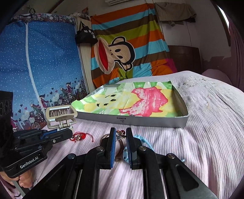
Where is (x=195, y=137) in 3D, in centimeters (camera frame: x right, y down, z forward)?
(15.9, 6.4, 14.3)

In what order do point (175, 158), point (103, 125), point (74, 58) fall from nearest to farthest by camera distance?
point (175, 158) < point (103, 125) < point (74, 58)

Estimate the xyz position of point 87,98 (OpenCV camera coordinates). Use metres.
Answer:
(-0.137, -0.032, 0.374)

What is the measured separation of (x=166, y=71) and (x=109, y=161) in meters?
1.325

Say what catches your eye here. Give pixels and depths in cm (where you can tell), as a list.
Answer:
- red bead (123, 132)
- tray (137, 121): 21.6 cm
- striped monkey cloth (122, 46): 134.7 cm
- blue dotted wardrobe cover (45, 61): 62.9 cm

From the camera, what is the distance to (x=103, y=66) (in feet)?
4.378

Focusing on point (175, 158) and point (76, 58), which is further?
point (76, 58)

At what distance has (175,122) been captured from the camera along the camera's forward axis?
0.608 feet

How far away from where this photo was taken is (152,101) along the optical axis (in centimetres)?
32.8

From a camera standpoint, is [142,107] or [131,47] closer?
[142,107]

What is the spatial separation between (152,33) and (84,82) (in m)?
1.363

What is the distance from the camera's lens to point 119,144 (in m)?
0.195

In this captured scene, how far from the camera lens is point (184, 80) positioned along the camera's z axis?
37.6 cm

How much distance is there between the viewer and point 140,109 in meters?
0.289

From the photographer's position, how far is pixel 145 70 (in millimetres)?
1213

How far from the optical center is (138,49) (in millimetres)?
1300

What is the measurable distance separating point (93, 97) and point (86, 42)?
1.211 m

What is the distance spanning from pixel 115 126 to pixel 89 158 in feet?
0.585
